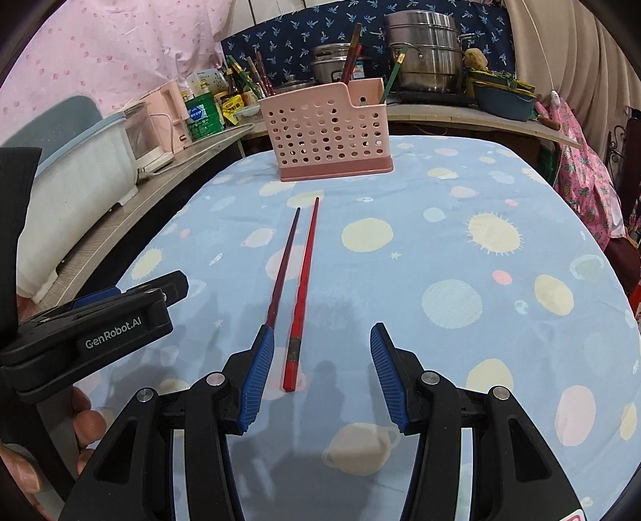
If I'm looking through this camera, how far away is the spot at [432, 145]?
a) 656 mm b) 420 mm c) 1023 mm d) 1595 mm
-> b)
If I'm looking through this camera, how far away is the counter near [441, 257]?
a) 205 mm b) 930 mm c) 97 mm d) 437 mm
-> a)
If I'm looking through this camera, how far away is the pink holder near [327, 132]?
a) 68 mm b) 194 mm c) 328 mm d) 115 mm
-> c)
If I'm looking through this camera, how far away is the spot at [337, 364]?
a) 718 mm b) 1540 mm c) 156 mm d) 334 mm
-> c)
If I'm looking through this camera, how far away is the spot at [485, 188]?
a) 275 mm b) 567 mm c) 1172 mm
-> a)
If I'm looking through this camera, how far away is the spot at [392, 158]?
a) 391 mm b) 598 mm
-> a)
Checking: how far is the spot at [267, 155] from my camera right now?
a) 255 mm b) 54 mm c) 555 mm d) 117 mm
-> c)
Does the spot at [495, 194] sit beyond the 100 mm mark from the camera?
a) Yes b) No
-> a)
